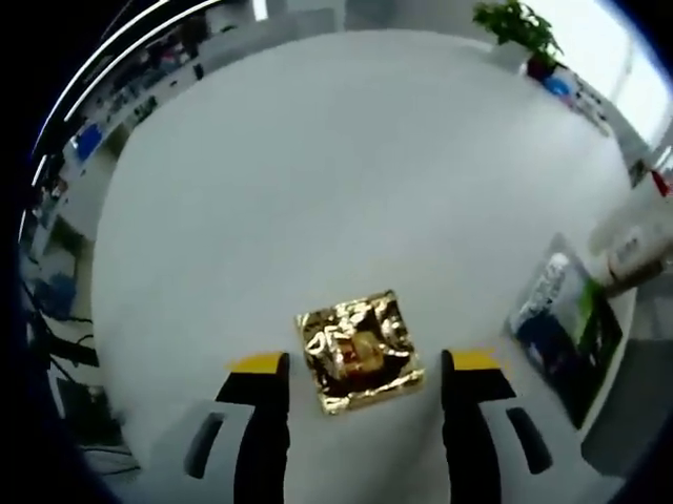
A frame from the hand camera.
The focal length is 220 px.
I need the actual distance from the crinkled gold foil packet at column 360, row 353 to the point at column 404, row 130, not the on-screen one.

21.0 cm

Quick one: the point at column 192, row 258 or the crinkled gold foil packet at column 360, row 353, which is farther out from the camera?

The point at column 192, row 258

What is the distance between the point at column 344, row 186 and the point at column 319, row 120, measured point to point?

11.3 cm

Would the point at column 363, row 93 be more than 40 cm from the camera in this shot?

No

Does the point at column 423, row 368 lie beyond 20 cm of the camera?

No

How far from the point at column 505, row 231 is the point at column 192, row 258?

25.6 cm

Depth estimate for the point at column 344, row 186, please.

17.0 cm

Can you see whether the point at column 404, row 130 or the point at column 505, row 231 is farther from the camera?

The point at column 404, row 130

